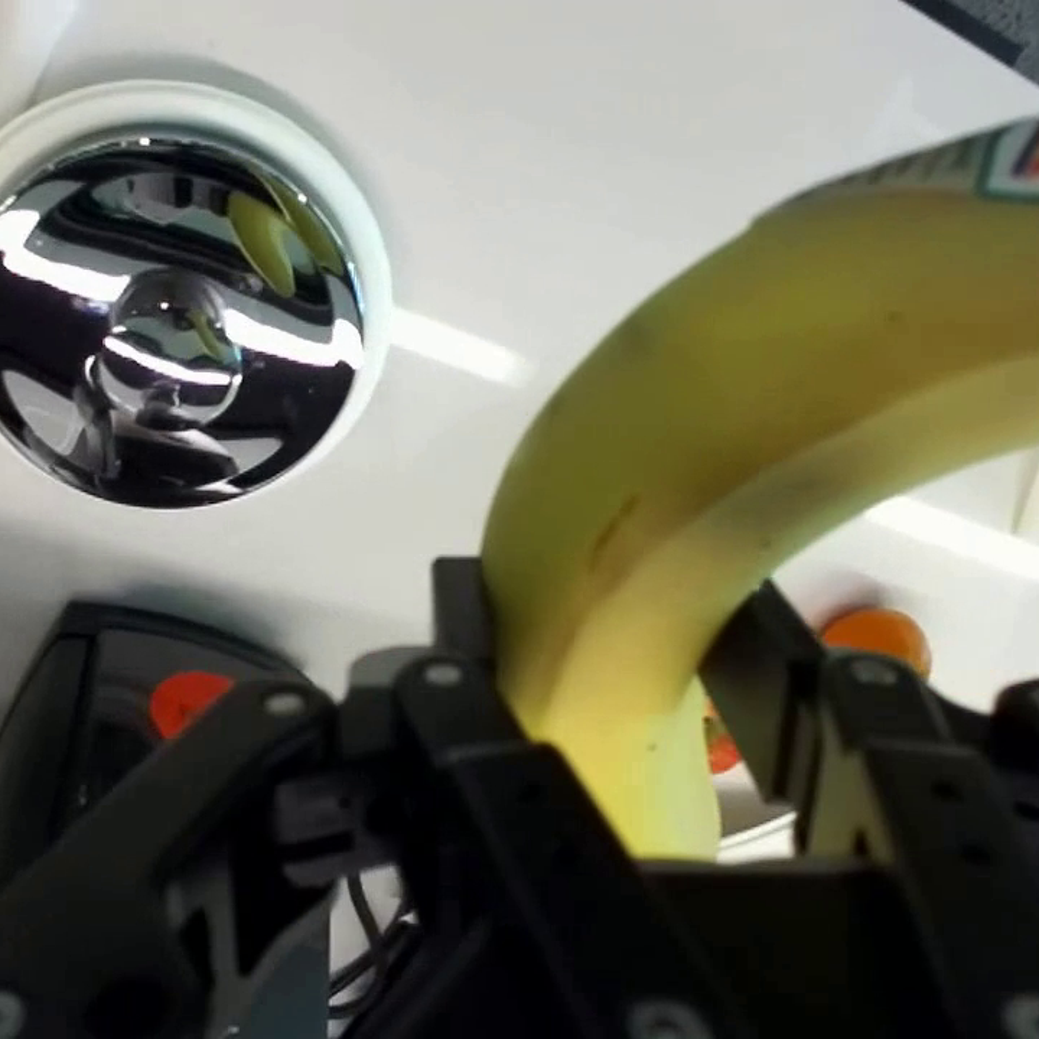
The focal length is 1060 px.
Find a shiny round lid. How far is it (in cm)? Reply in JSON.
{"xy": [162, 300], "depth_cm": 33.5}
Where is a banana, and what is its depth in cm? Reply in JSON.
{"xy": [1028, 290], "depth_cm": 10.1}
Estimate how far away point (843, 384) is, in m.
0.111
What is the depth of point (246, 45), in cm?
32.0
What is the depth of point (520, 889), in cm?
8.4
